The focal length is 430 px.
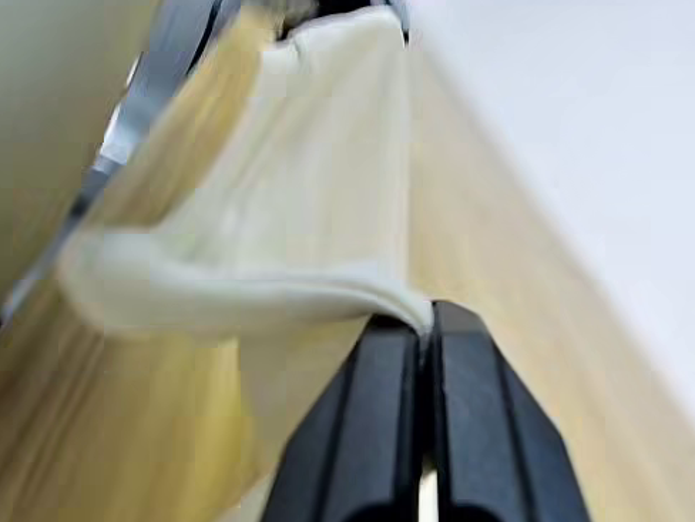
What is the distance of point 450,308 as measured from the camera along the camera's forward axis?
0.254 ft

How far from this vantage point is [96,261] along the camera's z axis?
0.130m

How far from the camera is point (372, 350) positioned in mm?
71

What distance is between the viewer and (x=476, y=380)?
65 mm

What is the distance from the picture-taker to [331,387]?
0.219 feet

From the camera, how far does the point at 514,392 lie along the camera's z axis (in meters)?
0.063
